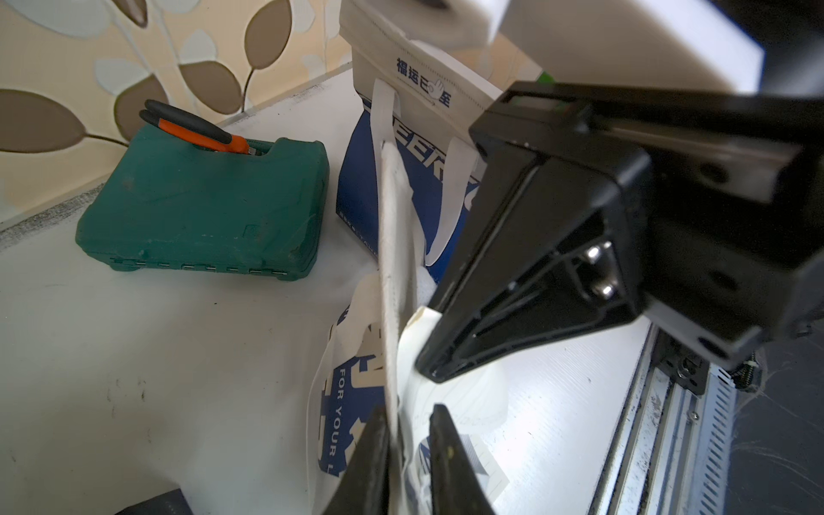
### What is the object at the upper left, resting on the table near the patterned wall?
A green plastic carrying case

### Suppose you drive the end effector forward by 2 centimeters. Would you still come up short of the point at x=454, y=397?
Yes.

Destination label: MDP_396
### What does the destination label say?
The destination label says MDP_396.

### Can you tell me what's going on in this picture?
Black robotic grippers are holding white material on a white table, with blue and white printed packaging and a green case with an orange and black tool on it nearby.

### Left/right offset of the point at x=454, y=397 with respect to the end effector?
Right by 2.3 centimeters.

